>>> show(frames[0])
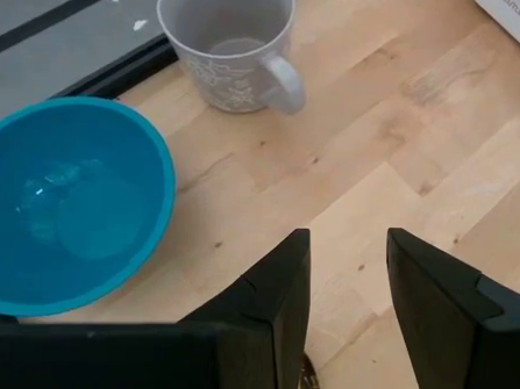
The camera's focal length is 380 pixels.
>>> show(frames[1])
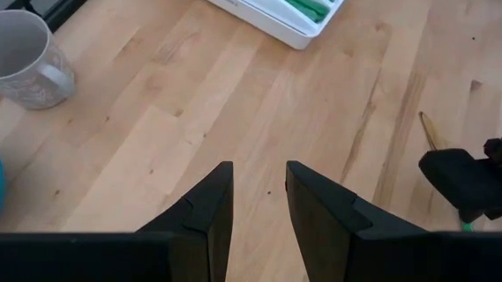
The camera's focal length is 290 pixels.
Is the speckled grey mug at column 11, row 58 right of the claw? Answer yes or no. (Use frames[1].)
No
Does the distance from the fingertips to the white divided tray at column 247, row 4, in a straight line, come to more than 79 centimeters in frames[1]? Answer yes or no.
No
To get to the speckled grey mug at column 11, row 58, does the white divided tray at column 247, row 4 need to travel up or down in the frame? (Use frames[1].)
Down
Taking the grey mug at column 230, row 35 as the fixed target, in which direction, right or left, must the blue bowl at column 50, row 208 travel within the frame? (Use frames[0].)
Right
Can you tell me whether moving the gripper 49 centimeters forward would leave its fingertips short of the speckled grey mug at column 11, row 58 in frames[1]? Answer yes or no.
No
